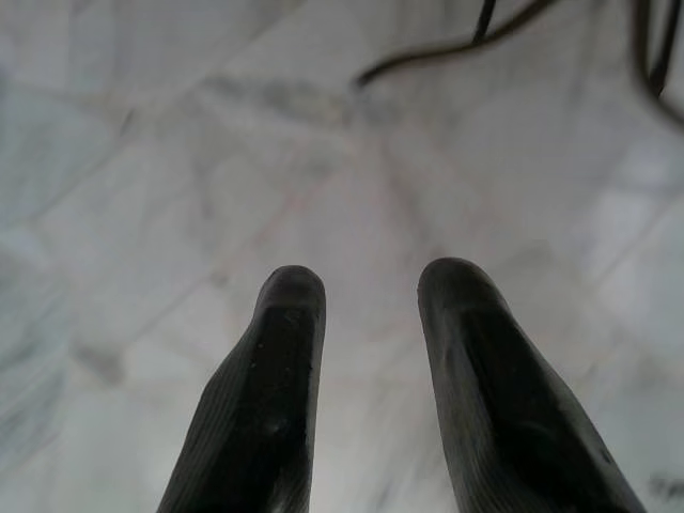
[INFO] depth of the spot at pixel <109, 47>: 90.5cm.
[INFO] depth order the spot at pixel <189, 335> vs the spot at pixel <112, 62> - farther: The spot at pixel <112, 62>.
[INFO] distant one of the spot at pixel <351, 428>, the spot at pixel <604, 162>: The spot at pixel <604, 162>.
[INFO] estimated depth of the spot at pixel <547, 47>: 83.4cm.
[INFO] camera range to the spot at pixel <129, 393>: 73.0cm.
